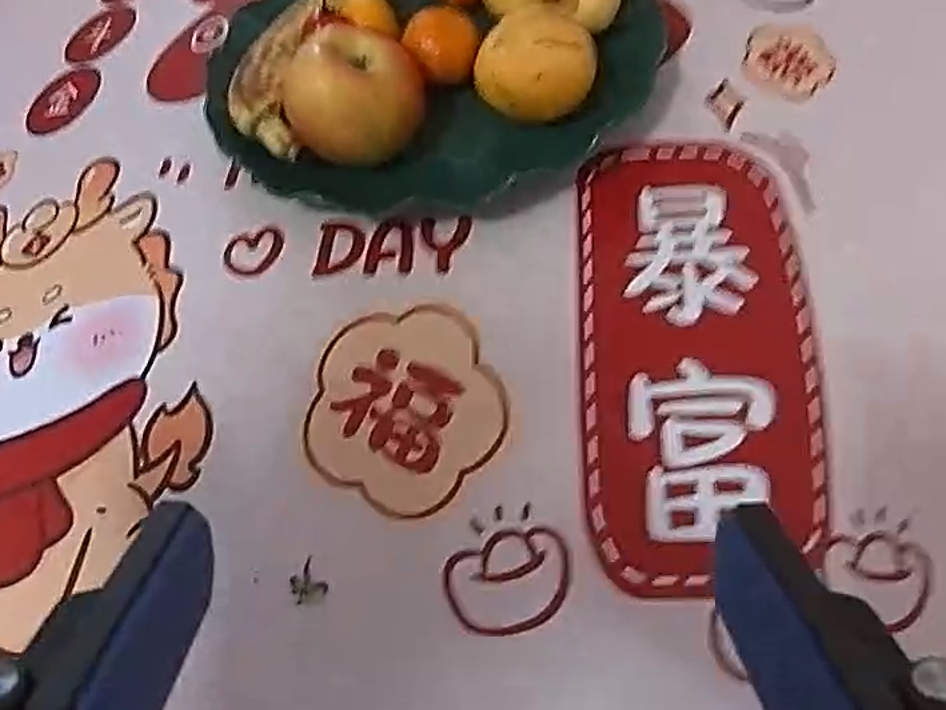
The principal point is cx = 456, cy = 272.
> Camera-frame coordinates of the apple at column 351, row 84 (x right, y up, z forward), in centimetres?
-4.8, 9.1, 34.3
